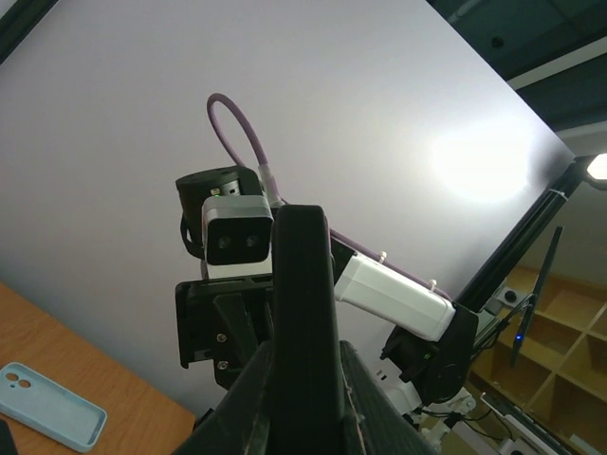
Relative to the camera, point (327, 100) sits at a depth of 738 mm.
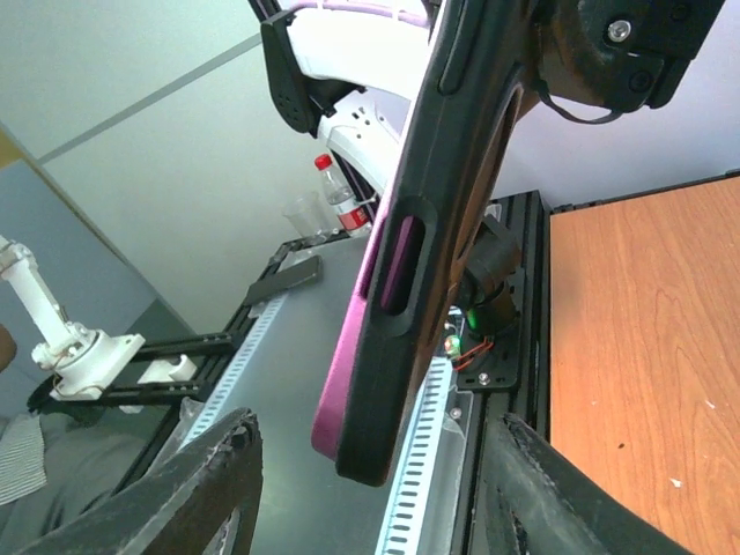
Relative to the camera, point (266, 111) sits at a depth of 947 mm.
